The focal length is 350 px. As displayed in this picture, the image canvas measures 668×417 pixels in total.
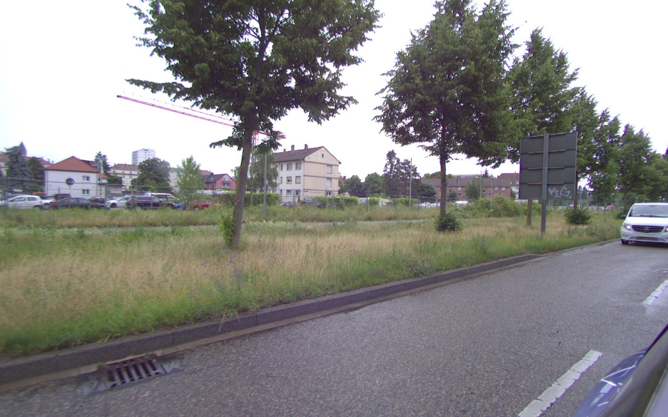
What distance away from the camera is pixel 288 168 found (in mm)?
76045

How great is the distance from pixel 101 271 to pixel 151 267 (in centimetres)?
78

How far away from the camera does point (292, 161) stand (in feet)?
245

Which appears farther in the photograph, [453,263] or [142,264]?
[453,263]

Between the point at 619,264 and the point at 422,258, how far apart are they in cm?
579

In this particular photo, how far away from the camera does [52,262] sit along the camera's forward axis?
6362 mm

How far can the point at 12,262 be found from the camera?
21.2 ft

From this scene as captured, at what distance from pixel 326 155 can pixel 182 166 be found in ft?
144

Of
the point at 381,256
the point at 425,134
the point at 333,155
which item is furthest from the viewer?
the point at 333,155

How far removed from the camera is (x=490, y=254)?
356 inches

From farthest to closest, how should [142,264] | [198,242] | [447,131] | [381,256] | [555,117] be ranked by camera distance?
[555,117], [447,131], [198,242], [381,256], [142,264]

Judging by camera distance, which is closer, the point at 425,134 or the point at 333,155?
the point at 425,134

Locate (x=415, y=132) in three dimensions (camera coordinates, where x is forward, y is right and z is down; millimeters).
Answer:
(15414, 3525, -3185)

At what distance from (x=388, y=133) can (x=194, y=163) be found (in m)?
26.4

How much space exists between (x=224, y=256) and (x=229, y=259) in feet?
0.61

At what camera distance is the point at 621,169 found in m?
41.2

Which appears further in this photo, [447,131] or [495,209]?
[495,209]

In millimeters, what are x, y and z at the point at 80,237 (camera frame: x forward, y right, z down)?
(10003, -7270, 798)

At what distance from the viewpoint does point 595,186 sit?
3639 cm

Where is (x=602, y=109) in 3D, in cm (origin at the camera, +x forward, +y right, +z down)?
(2777, 2084, -743)

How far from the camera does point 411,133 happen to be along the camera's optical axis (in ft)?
50.1

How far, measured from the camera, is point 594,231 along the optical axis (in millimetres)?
17534

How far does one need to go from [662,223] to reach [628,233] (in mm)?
1176
